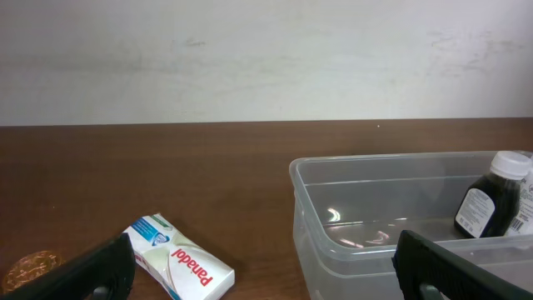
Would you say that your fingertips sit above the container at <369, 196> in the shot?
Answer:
no
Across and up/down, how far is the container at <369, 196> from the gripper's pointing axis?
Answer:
right: 0.124 metres; down: 0.122 metres
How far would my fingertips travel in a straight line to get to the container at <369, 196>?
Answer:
0.264 metres
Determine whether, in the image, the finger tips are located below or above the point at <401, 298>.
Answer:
above
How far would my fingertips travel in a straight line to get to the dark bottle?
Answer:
0.325 metres
